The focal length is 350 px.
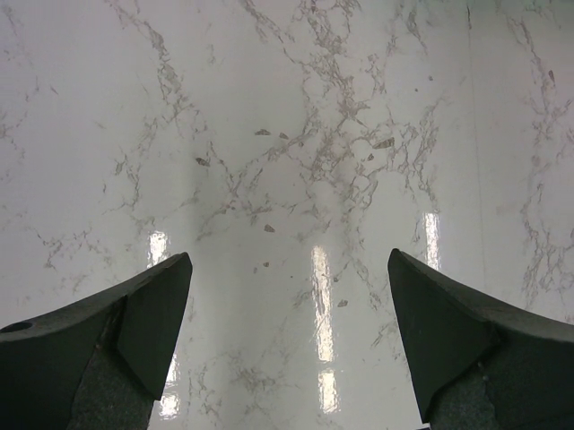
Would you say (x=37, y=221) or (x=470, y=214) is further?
(x=470, y=214)

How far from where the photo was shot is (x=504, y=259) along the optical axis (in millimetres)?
391

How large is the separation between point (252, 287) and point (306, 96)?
192 mm

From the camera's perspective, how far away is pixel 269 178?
335 millimetres

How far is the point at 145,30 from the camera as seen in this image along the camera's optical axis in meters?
0.314

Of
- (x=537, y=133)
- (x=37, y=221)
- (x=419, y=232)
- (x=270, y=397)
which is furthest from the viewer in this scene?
(x=537, y=133)

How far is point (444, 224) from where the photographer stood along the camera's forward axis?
376 mm

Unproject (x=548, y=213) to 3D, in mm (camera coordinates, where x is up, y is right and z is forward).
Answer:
(3, 300, 407)

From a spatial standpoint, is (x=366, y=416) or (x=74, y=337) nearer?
(x=74, y=337)

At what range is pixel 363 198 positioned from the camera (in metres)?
0.355

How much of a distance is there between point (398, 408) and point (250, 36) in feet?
1.312

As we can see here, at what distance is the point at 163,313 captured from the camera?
117 millimetres

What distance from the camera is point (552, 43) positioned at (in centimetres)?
41.6

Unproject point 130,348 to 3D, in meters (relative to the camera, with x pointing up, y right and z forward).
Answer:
(-0.035, -0.043, 0.093)

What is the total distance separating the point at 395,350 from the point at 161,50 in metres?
0.368

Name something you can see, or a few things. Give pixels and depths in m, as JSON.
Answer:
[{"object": "glossy veined marble tabletop", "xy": [315, 133], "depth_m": 0.346}]

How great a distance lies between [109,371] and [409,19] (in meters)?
0.419

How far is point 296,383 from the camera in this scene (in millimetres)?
335
